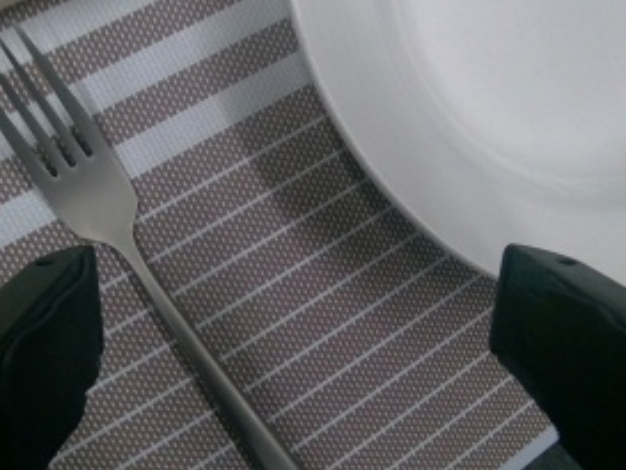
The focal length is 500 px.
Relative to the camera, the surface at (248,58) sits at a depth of 0.16 m.
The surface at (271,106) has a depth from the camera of 0.16 m.
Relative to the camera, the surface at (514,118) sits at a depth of 0.19 m.
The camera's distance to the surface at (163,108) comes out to 0.15 m.
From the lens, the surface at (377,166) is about 0.14 m away.
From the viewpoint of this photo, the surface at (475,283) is 0.19 m away.
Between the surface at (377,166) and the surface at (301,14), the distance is 0.04 m.
